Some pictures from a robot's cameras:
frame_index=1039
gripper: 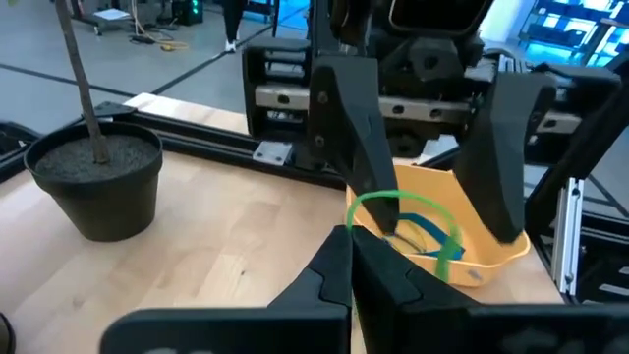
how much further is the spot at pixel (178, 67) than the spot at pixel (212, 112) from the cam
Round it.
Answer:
246 cm
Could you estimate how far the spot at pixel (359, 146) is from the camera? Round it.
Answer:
13 cm
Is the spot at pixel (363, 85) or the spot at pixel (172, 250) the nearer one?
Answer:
the spot at pixel (363, 85)
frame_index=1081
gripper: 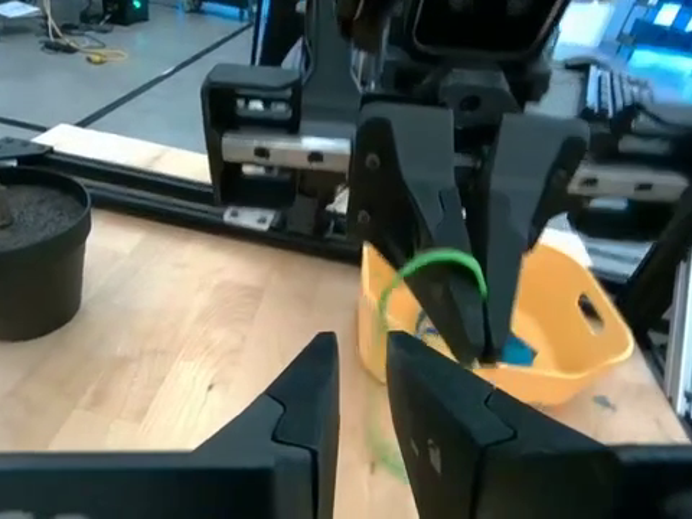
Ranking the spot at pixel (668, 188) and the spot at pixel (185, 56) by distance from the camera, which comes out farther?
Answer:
the spot at pixel (185, 56)
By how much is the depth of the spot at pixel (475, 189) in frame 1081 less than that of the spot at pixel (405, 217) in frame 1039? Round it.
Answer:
29 cm
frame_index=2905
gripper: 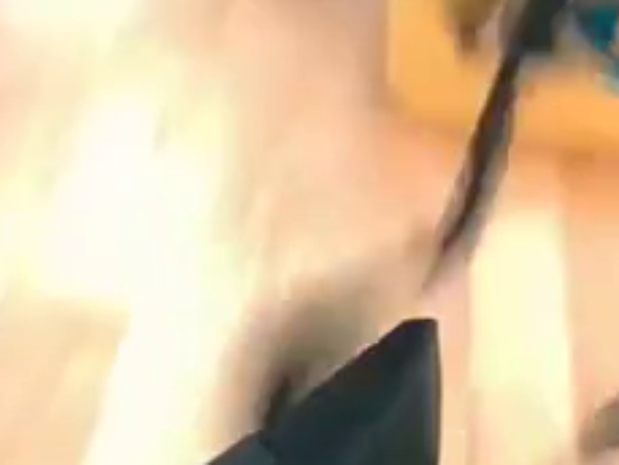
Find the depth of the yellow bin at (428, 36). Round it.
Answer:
42 cm
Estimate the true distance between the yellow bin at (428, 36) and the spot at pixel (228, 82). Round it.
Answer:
11 cm
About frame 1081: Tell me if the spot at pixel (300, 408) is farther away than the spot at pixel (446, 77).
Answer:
no
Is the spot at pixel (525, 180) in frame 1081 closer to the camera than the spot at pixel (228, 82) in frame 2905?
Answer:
yes
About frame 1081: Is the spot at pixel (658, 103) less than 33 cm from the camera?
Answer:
yes
